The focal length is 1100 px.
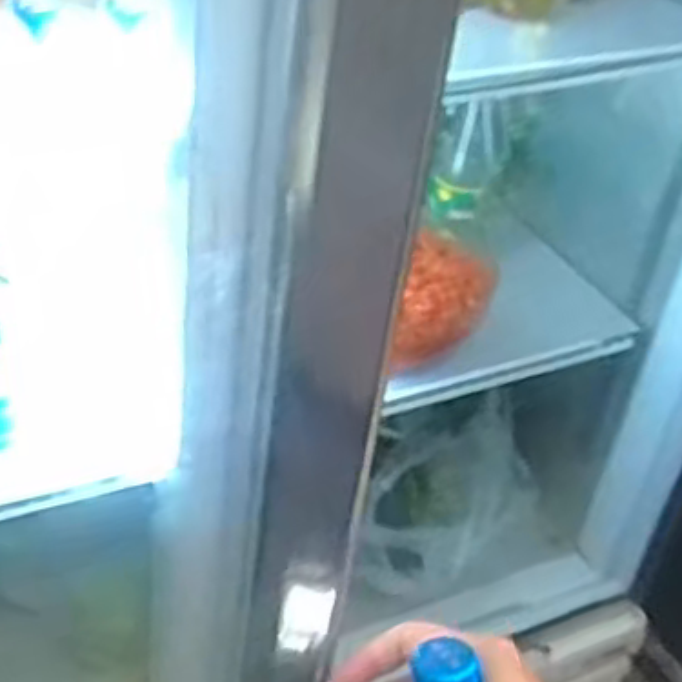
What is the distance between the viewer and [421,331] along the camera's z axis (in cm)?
108.2

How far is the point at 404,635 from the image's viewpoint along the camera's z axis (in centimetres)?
49.7

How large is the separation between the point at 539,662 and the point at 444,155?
2.138ft

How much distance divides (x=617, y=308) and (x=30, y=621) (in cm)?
75.3

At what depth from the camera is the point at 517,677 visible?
1.546 feet

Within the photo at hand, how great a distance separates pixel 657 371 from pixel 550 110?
1.068ft

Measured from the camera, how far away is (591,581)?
4.656ft

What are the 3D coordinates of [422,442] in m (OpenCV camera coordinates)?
(0.100, 0.125, 1.367)

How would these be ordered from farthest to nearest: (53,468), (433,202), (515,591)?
(515,591), (433,202), (53,468)

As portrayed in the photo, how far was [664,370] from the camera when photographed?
1259 millimetres

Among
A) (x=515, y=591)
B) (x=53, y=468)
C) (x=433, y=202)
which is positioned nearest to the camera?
(x=53, y=468)

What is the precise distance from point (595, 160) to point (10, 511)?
739 mm

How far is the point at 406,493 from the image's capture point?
1388 mm

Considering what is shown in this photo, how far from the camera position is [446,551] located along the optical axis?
1.323 m

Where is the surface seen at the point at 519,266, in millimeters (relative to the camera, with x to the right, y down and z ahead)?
(225, -95, 1400)

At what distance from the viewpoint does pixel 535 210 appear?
4.429ft

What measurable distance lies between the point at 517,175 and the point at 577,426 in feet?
1.052

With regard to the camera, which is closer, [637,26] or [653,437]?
[637,26]

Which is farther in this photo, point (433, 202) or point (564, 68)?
point (433, 202)

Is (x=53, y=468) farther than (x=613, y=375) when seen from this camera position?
No

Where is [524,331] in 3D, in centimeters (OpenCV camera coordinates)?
(23.5, -1.2, 142.2)

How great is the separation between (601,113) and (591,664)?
0.705 meters

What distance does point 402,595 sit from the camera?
1.314 meters
